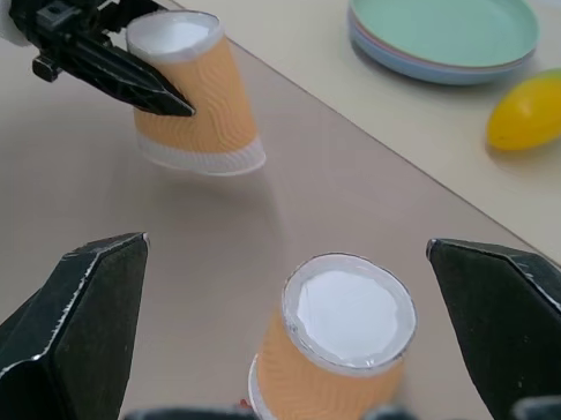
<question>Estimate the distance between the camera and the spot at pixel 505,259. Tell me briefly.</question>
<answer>Depth: 78 millimetres.</answer>
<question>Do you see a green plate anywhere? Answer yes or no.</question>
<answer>yes</answer>
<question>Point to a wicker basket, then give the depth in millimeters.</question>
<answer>I'd need a view that shows the wicker basket, and this one doesn't.</answer>
